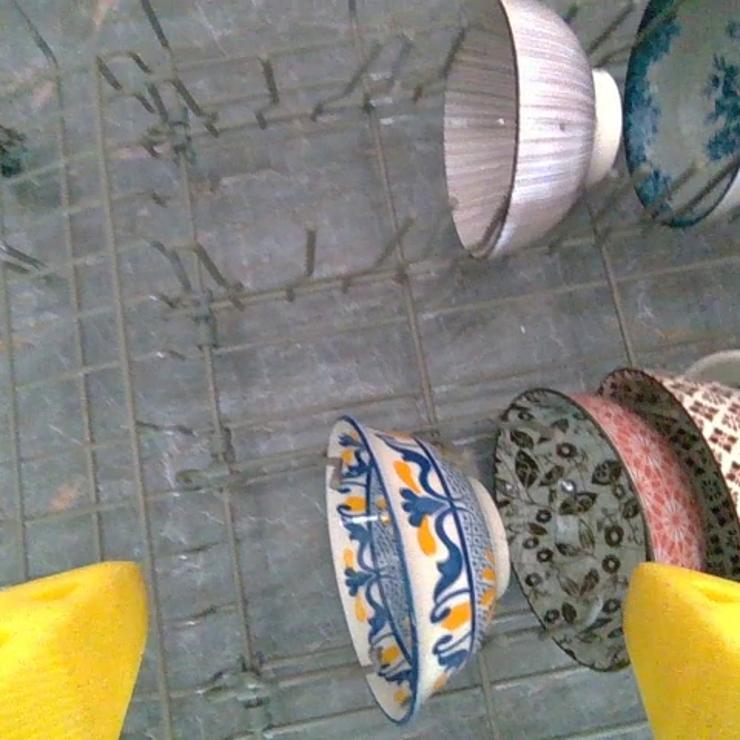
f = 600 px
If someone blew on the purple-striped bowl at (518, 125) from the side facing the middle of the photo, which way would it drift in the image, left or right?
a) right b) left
a) right
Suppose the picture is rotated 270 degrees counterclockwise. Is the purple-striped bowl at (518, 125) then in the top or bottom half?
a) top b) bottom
b) bottom
